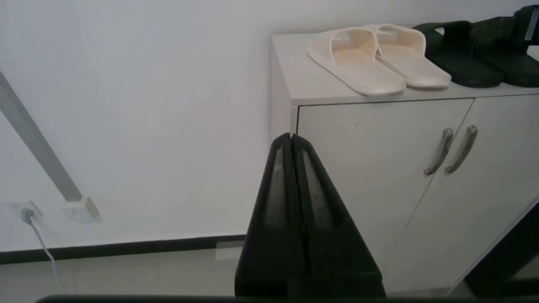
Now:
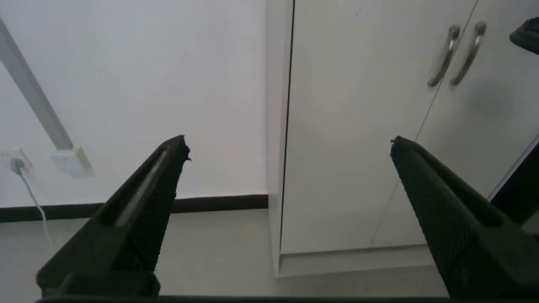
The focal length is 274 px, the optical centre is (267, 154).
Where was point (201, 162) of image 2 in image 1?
[205, 207]
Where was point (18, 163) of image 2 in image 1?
[28, 213]
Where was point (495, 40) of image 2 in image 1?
[486, 138]
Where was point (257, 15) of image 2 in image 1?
[260, 83]
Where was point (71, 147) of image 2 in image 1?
[79, 198]
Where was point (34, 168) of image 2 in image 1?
[43, 217]
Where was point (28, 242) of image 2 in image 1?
[37, 284]
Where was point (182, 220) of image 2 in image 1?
[187, 259]
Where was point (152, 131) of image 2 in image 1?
[157, 183]
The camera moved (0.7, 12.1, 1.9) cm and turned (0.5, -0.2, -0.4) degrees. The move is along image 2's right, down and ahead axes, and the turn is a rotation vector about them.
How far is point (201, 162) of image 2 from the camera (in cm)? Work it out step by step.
In image 1: (205, 207)
Lens distortion: small
With the camera's turn undone = (205, 207) rotated by (-0.5, 0.2, 0.4) degrees = (206, 209)
Parallax in y = 209 − 162 = 47 px
Pixels from centre = 209 − 154 = 55 px
Depth = (focal length × move down − pixels from centre × move ahead) ÷ parallax = (274 × 12.1 − 55 × 1.9) ÷ 47 = (3315.4 − 104.5) ÷ 47 = 3210.9 ÷ 47 = 68.3 cm
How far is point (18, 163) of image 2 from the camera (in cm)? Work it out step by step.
In image 1: (28, 213)
Lens distortion: small
With the camera's turn undone = (28, 213) rotated by (-0.5, 0.2, 0.4) degrees = (29, 214)
Parallax in y = 214 − 163 = 51 px
Pixels from centre = 214 − 154 = 60 px
Depth = (focal length × move down − pixels from centre × move ahead) ÷ parallax = (274 × 12.1 − 60 × 1.9) ÷ 51 = (3315.4 − 114) ÷ 51 = 3201.4 ÷ 51 = 62.8 cm
